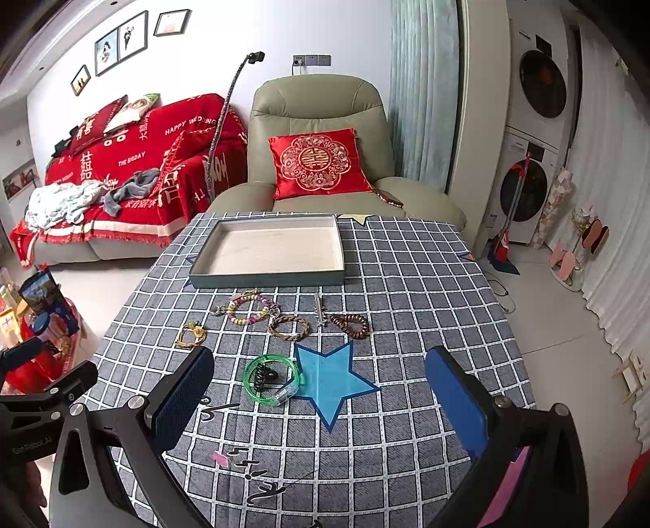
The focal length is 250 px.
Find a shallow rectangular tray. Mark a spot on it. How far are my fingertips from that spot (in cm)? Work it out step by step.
Where the fingertips would meet: at (320, 347), depth ~ 12.9 cm
Shallow rectangular tray: at (299, 250), depth ~ 51.9 cm
Ahead = object depth - fingertip depth = 51.9 - 12.9 = 39.0 cm
Right of the fingertips ~ -4.2 cm
Down from the fingertips ~ -9.5 cm
Total distance = sqrt(ahead**2 + right**2 + down**2) = sqrt(39.0**2 + (-4.2)**2 + (-9.5)**2) = 40.4 cm
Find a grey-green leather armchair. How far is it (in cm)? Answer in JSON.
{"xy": [301, 103], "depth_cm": 111.5}
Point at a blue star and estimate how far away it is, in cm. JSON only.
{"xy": [328, 378], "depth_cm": 30.8}
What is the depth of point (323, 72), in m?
1.429
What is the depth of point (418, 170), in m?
1.103
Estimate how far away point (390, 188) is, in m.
0.984
